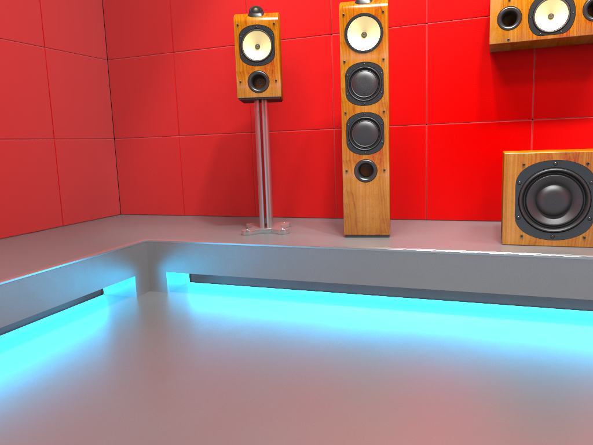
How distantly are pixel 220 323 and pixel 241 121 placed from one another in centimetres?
144

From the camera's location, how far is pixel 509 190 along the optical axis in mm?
1994

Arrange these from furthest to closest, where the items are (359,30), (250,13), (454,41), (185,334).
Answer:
(454,41) → (250,13) → (359,30) → (185,334)

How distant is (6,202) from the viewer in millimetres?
2630

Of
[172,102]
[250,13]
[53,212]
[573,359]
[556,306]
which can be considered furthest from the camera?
[172,102]

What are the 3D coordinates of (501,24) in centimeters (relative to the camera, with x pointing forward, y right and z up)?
(226, 90, 87)

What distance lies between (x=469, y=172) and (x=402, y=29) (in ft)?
2.65

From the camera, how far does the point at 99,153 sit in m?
3.24

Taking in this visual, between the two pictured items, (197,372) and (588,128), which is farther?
(588,128)

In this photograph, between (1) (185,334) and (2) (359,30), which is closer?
(1) (185,334)

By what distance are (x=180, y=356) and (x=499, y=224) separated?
1.66m

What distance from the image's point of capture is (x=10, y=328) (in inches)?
78.1

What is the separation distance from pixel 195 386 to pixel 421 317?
921 mm

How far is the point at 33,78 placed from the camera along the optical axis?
2.77 metres

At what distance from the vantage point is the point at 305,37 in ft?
9.23

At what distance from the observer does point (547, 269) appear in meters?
1.83

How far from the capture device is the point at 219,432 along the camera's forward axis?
1.22 m

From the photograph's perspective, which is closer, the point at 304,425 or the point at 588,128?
the point at 304,425

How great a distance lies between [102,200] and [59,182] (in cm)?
35

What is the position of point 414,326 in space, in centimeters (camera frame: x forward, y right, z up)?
(187, 43, -38)

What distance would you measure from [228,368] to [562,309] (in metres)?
1.33

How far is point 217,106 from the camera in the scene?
3.07 metres

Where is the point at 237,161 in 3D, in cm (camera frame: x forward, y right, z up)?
(307, -35, 37)
